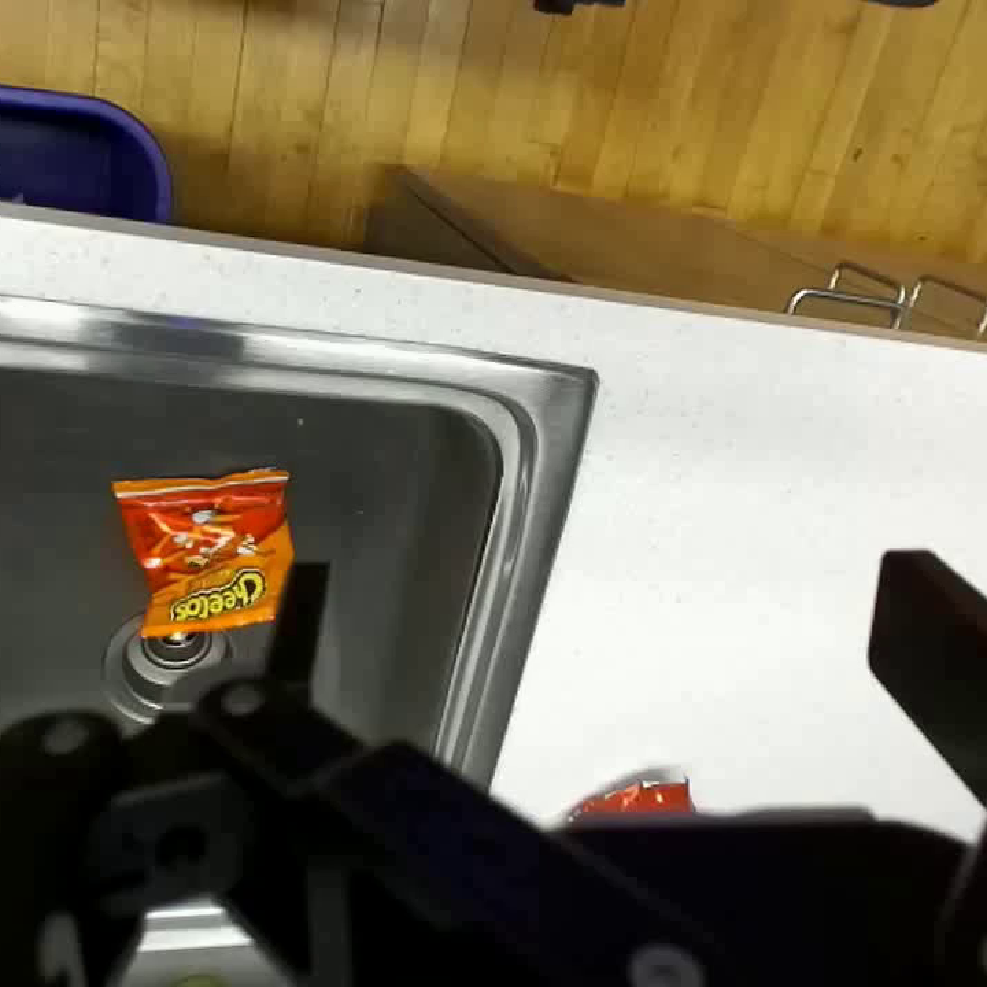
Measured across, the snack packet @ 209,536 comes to 11.3 centimetres.
